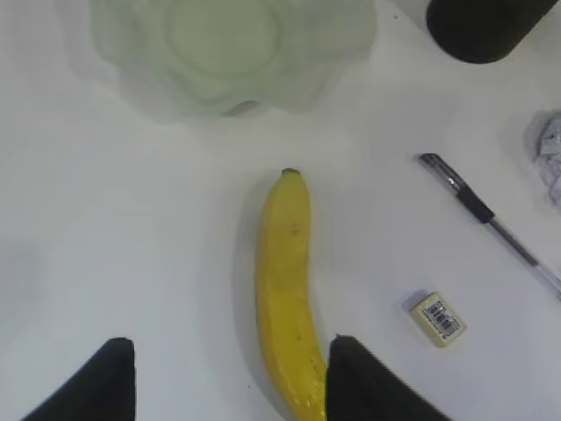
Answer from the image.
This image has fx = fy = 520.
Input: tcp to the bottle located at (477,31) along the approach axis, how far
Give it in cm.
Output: 33.5
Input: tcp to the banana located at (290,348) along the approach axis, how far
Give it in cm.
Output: 17.1
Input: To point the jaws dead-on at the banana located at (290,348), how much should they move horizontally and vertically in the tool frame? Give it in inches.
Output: 1.5 right; 4.1 down
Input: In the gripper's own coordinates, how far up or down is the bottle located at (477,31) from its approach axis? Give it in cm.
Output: 7.5 up
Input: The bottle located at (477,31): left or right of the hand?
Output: right
